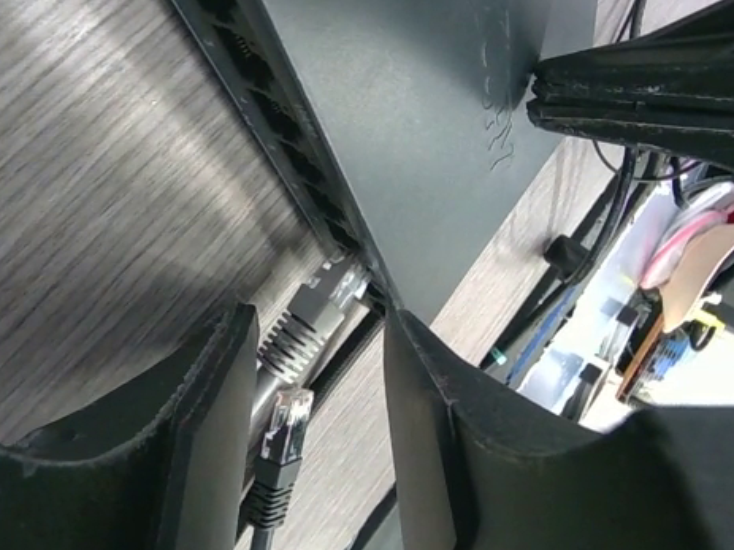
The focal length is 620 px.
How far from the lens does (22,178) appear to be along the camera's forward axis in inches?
3.44

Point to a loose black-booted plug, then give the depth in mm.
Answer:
(279,441), 188 mm

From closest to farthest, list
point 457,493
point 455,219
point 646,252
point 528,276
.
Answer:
point 457,493 < point 455,219 < point 528,276 < point 646,252

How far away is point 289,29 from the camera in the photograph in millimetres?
83

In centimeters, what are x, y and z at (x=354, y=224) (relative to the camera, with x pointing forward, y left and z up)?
(12.9, 0.3, 1.1)

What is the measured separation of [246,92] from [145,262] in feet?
0.12

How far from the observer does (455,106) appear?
0.13 m

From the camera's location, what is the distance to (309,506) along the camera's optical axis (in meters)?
0.27

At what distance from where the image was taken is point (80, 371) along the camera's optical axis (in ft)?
0.38

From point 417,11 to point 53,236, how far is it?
7.1cm

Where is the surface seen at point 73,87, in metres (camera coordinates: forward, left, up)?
(0.087, 0.043, 0.027)

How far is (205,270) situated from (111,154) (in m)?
0.04

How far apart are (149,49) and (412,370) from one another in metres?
0.07

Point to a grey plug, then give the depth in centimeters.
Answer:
(309,313), 14.3 centimeters

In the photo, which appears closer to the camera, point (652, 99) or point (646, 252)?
point (652, 99)

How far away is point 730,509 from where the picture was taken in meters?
0.03

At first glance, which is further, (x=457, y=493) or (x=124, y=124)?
(x=124, y=124)

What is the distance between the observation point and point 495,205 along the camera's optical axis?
7.25 inches

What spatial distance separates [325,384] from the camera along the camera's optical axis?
0.675 ft
